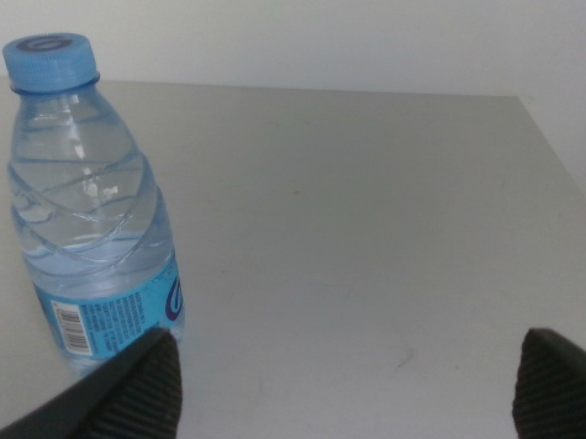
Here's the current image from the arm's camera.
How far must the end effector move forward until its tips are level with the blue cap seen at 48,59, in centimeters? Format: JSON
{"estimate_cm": 10.9}
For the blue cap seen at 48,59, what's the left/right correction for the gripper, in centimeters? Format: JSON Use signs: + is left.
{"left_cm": 10.6}
